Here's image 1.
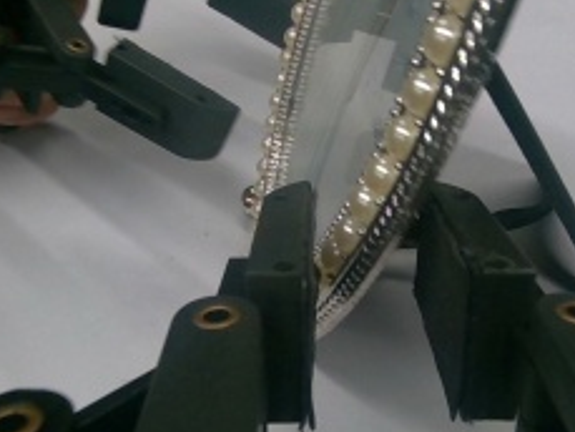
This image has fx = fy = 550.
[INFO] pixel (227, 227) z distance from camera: 0.217 meters
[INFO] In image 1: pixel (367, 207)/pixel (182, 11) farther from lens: pixel (182, 11)
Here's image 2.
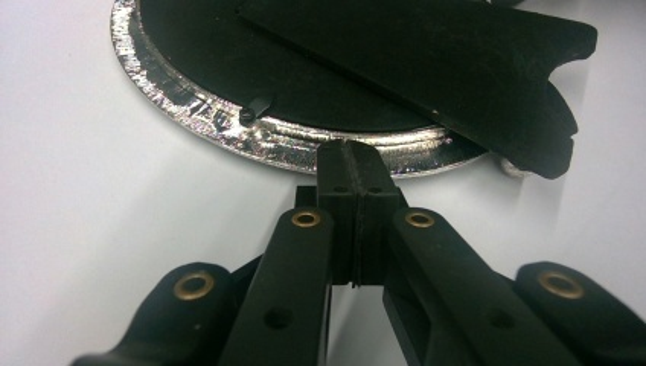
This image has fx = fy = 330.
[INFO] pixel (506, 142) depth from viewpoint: 0.094 meters
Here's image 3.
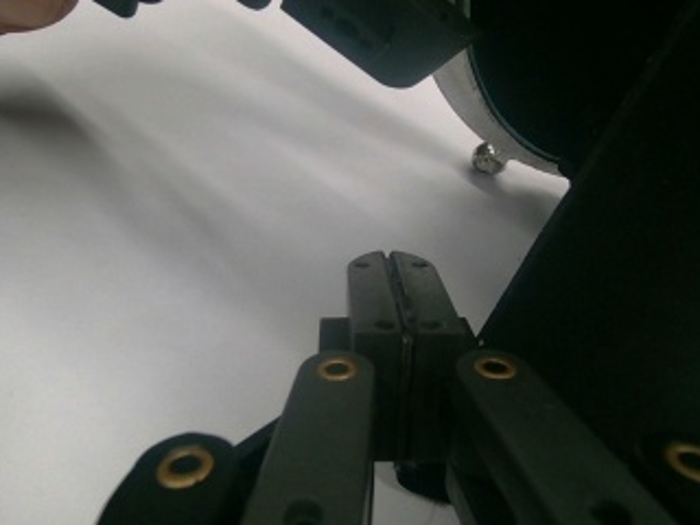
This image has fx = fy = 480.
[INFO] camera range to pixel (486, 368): 0.067 meters
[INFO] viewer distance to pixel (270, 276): 0.136 meters
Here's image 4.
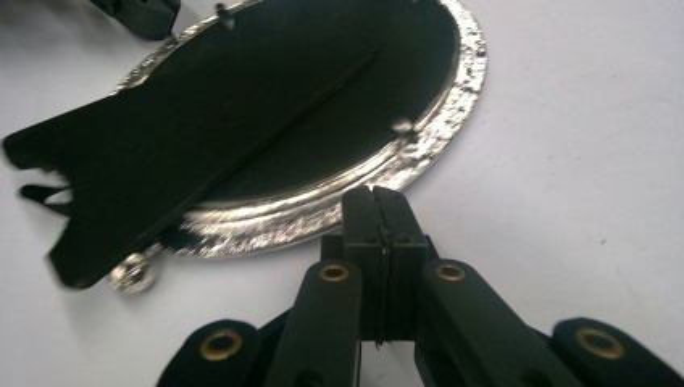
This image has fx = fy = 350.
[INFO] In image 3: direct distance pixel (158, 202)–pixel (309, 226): 0.048 meters
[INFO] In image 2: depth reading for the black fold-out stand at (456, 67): 0.107 meters
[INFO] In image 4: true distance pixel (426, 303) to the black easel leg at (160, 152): 0.100 meters
